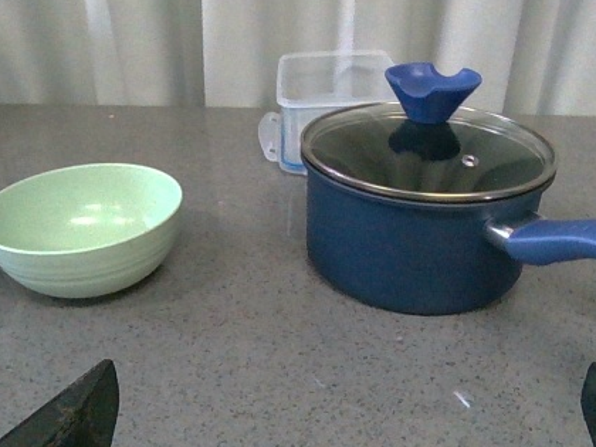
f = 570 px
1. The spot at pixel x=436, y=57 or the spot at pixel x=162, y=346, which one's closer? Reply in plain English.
Comparing the spot at pixel x=162, y=346 and the spot at pixel x=436, y=57, the smaller distance from the camera belongs to the spot at pixel x=162, y=346.
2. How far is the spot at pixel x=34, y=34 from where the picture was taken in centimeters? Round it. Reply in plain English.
The camera depth at the spot at pixel x=34, y=34 is 74 cm.
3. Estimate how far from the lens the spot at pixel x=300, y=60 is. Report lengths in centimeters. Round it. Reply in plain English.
In camera coordinates, the spot at pixel x=300, y=60 has a depth of 72 cm.
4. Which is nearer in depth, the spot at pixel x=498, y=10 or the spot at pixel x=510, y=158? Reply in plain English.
When the spot at pixel x=498, y=10 and the spot at pixel x=510, y=158 are compared by distance to the camera, the closer is the spot at pixel x=510, y=158.
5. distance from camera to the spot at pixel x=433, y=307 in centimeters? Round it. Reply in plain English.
As far as I can tell, the spot at pixel x=433, y=307 is 36 cm from the camera.
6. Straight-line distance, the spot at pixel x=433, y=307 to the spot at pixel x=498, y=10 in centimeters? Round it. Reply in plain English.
distance from the spot at pixel x=433, y=307 to the spot at pixel x=498, y=10 is roughly 47 cm
